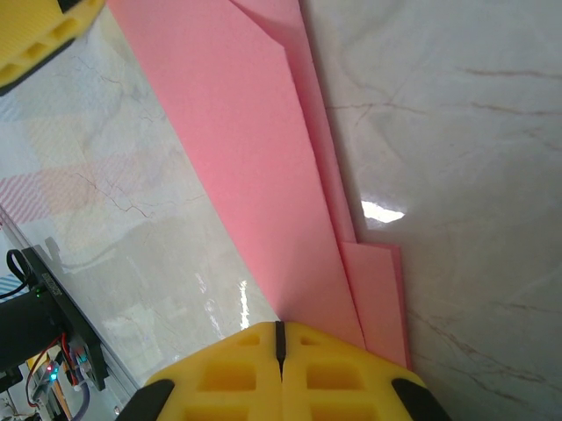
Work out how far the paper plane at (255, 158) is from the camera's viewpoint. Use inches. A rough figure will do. about 3 inches
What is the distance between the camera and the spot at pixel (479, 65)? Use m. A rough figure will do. about 0.05 metres
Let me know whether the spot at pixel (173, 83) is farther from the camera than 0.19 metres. nope
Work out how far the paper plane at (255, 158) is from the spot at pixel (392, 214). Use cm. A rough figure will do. about 3 centimetres
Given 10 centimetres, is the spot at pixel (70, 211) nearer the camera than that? nope
